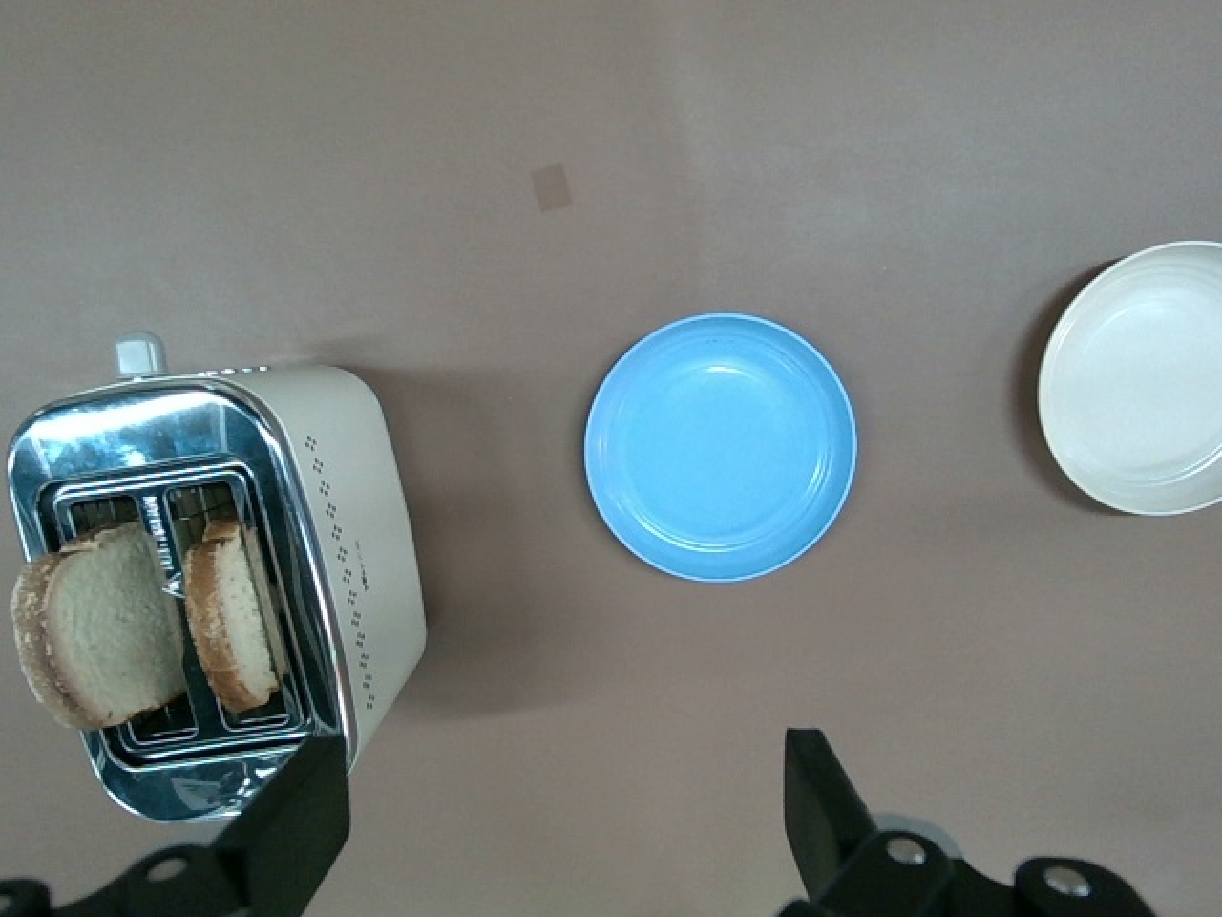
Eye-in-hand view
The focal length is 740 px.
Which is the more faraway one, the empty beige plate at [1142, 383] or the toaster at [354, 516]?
The empty beige plate.
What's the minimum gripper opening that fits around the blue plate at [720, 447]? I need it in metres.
0.201 m.
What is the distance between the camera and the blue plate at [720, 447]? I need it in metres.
0.556 m.
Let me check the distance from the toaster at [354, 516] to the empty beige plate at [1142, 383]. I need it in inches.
22.2 in.
